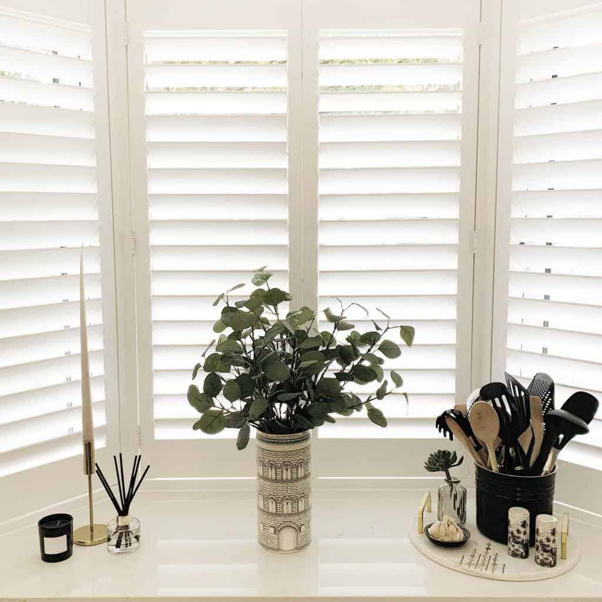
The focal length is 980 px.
(1) In three-dimensional space, how far apart are the ceramic vase with arch pattern at pixel (283, 491) and the reed diffuser bottle at pixel (123, 521)? Tell me briefly.
Solution: About 0.34 m apart.
(2) Could you tell me how far apart the cream tapered candle at pixel (84, 358) and the kitchen utensil at pixel (508, 423) really are? Tell me briefly.
Solution: roughly 0.87 m
(3) Report the depth value at the round marble tray at pixel (490, 557). Answer in a sentence.
Solution: I'd estimate 1.96 m.
(4) Camera-to-reed diffuser bottle at pixel (123, 521) range? Answer in a sentence.
Solution: I'd say 2.03 m.
(5) Find the depth of the spot at (323, 447). Tell me briefly.
Solution: 2.27 m.
(6) What depth does the camera see the kitchen utensil at pixel (508, 423) at? Answer in a sentence.
Solution: The depth is 1.98 m.
(7) Can you tell how far the ceramic vase with arch pattern at pixel (283, 491) is from the camera? Tell me briefly.
Solution: Close to 1.99 m.
